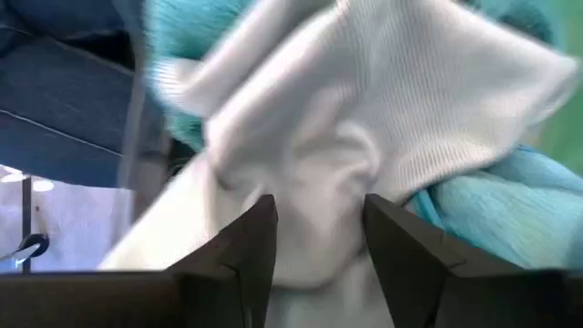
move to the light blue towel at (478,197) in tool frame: 6.1 cm to the right, 0.5 cm up and 0.4 cm forward
